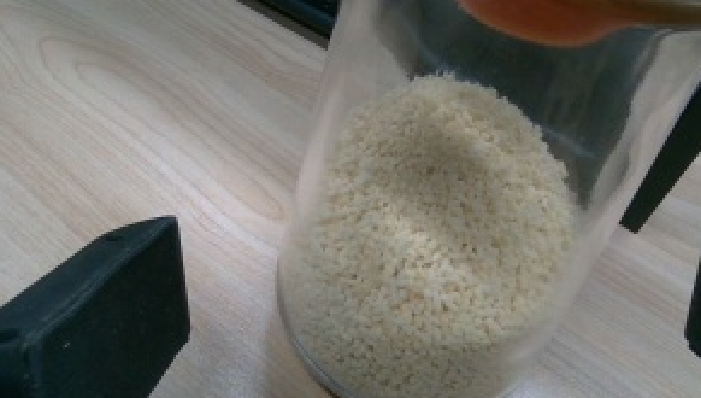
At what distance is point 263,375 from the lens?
77mm

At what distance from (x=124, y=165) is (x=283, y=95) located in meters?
0.04

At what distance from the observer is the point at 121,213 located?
3.69 inches

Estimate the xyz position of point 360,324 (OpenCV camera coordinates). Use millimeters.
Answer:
(1, 15, 62)

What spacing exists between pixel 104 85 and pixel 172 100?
0.57 inches

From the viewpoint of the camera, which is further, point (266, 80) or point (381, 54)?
point (266, 80)

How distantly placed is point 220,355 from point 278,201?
3.3cm

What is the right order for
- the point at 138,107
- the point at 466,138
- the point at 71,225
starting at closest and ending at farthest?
the point at 466,138, the point at 71,225, the point at 138,107

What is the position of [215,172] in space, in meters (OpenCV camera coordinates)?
(-0.026, -0.005, 0.104)

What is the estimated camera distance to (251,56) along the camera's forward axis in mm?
136

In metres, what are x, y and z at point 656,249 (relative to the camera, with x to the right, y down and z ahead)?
(0.067, 0.011, 0.110)

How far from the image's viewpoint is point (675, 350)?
0.09 m

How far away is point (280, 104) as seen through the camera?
12.4cm

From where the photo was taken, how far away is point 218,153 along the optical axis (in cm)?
10.9

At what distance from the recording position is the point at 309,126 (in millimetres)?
120

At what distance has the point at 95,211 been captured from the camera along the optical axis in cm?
9.3

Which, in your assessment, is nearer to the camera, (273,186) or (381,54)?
(381,54)

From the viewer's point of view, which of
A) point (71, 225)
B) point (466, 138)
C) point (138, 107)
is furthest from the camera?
point (138, 107)

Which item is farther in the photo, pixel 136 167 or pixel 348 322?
pixel 136 167

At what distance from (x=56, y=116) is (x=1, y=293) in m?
0.04

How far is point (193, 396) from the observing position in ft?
0.24

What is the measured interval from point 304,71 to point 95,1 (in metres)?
0.06
